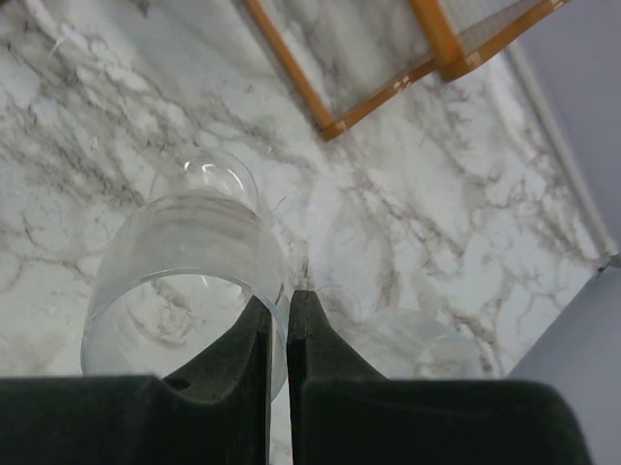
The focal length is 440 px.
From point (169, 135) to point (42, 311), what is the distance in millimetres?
180

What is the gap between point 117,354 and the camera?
0.500 feet

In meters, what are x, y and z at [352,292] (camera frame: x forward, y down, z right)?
(0.464, 0.063, 0.044)

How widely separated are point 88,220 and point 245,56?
202 millimetres

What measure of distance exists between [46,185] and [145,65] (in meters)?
0.13

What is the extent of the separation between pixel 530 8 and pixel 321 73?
0.19 m

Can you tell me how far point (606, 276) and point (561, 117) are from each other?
25.4 centimetres

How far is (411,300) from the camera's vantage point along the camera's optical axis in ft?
1.62

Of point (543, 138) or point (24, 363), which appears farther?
point (543, 138)

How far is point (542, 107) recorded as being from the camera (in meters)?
0.56

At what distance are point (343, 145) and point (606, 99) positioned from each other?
317 mm

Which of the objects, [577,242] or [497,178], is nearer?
[497,178]

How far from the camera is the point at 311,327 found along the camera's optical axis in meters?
0.11

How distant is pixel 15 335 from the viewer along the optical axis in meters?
0.35

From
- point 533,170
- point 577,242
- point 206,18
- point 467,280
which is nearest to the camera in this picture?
point 206,18

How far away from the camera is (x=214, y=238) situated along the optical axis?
0.15 metres

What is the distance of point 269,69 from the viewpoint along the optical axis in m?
0.42

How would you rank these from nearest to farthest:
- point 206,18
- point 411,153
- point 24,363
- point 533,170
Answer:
point 24,363 → point 206,18 → point 411,153 → point 533,170

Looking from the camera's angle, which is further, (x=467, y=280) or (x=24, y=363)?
(x=467, y=280)

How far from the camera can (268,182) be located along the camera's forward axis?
1.390ft

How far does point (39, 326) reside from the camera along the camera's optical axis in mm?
353

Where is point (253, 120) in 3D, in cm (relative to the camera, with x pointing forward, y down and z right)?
(41.6, -10.4, -5.3)

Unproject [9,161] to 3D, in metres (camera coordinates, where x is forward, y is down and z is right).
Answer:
(0.341, -0.056, -0.235)
